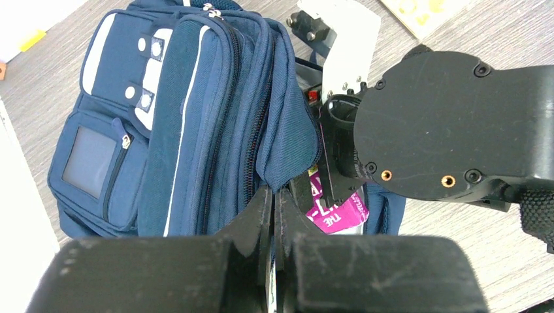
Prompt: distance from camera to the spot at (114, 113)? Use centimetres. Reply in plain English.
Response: The distance from the camera to the spot at (114, 113) is 35.1 cm.

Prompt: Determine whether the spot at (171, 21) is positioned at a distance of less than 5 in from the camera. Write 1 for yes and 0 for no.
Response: 0

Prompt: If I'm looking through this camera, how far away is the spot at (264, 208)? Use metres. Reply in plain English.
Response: Relative to the camera, the spot at (264, 208) sits at a depth of 0.109 m.

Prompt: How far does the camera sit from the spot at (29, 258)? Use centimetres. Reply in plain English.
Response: Measured from the camera, the spot at (29, 258) is 46.6 cm away.

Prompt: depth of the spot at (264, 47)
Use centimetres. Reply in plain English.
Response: Seen from the camera, the spot at (264, 47) lies at a depth of 17.2 cm.

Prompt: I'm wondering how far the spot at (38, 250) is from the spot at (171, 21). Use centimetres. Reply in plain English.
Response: The segment joining the spot at (171, 21) and the spot at (38, 250) has a length of 44.3 cm.

